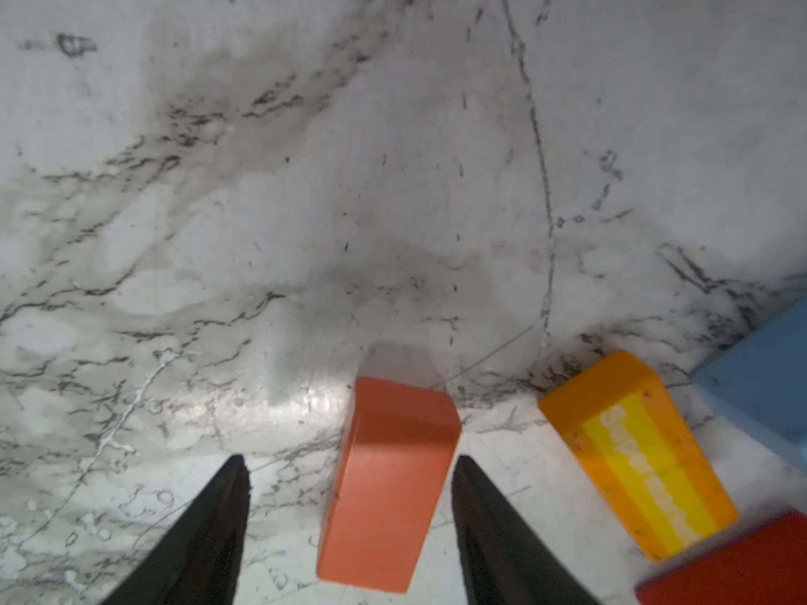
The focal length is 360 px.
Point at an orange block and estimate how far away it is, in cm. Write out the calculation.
Pixel: (401, 438)
Endpoints: (336, 475), (438, 498)
Size in pixels = sqrt((438 - 336)^2 + (498 - 475)^2) = 105 px
Physical size ≈ 3.0 cm
Distance from the camera = focal length * physical size / size in pixels = 360 * 3.0 / 105 = 10.3 cm
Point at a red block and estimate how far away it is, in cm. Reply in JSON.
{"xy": [767, 556], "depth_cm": 11.6}
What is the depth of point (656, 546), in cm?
10.6
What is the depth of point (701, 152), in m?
0.090
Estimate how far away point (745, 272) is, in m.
0.098
